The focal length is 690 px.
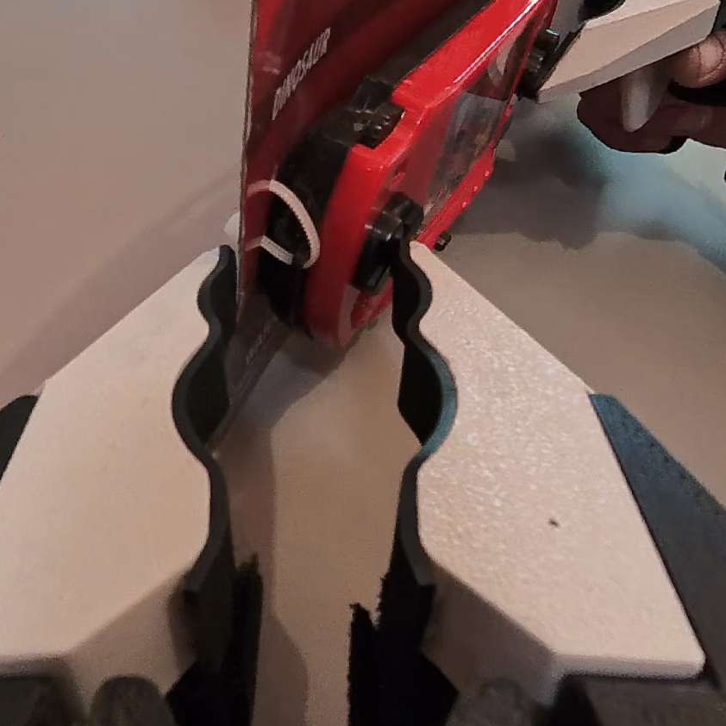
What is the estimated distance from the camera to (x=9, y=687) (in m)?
0.060

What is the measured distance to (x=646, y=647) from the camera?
0.220 feet

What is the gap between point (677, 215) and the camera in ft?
1.222

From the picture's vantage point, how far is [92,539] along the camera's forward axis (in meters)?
0.072

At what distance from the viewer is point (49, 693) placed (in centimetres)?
6.1

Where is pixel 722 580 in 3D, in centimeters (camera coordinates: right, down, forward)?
(3.5, 2.1, 7.3)

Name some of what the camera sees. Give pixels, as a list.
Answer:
- red toy (421, 177)
- white zip tie (309, 224)

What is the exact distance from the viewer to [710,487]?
10.90 inches

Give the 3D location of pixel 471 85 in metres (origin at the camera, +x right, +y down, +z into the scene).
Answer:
(0.024, -0.065, 0.160)

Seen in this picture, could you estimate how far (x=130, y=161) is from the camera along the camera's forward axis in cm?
20.7

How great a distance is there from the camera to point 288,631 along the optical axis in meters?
0.168
